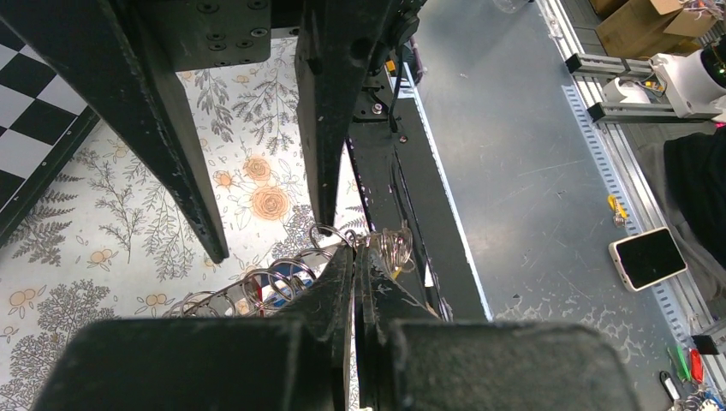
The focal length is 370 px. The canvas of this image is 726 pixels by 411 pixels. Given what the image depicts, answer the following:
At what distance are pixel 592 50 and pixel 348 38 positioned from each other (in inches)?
116.74

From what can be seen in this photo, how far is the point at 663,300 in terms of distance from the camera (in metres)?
0.593

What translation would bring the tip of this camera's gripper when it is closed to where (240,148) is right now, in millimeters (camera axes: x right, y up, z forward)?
(-138, 87, 264)

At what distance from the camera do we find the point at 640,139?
0.769 m

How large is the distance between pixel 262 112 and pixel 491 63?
0.419 m

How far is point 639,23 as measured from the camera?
7.689 feet

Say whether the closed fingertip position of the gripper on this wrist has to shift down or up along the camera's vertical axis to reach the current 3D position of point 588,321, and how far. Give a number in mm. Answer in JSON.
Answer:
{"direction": "down", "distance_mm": 140}

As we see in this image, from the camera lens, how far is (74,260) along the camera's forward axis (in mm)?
320

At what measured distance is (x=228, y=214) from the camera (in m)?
0.383

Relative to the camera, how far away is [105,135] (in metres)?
0.364

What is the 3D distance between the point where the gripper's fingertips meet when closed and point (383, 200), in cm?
31.3

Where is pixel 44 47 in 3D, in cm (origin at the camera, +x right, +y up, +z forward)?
(-7.0, 3.5, 7.9)

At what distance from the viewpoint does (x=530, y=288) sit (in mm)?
497

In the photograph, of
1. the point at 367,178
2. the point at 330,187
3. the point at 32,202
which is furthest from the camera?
the point at 367,178

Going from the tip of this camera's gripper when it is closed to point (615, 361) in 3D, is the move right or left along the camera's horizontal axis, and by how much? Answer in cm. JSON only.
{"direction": "right", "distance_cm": 2.4}

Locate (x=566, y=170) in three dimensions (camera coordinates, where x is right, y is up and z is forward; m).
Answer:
(0.337, 0.065, 0.613)

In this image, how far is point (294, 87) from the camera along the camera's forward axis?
0.468 m

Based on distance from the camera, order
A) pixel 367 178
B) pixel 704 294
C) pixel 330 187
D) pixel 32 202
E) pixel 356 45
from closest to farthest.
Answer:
1. pixel 356 45
2. pixel 330 187
3. pixel 32 202
4. pixel 367 178
5. pixel 704 294

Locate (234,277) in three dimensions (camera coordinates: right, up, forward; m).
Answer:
(-0.130, -0.068, 0.365)

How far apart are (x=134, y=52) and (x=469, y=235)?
45.2cm

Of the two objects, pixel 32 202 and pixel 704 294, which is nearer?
pixel 32 202

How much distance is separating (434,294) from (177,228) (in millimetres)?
291

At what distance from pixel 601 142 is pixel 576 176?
4.95 inches

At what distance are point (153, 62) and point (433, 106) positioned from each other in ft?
1.601

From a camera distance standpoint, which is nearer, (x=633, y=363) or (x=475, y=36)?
(x=633, y=363)

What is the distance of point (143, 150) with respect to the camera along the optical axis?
0.105 meters
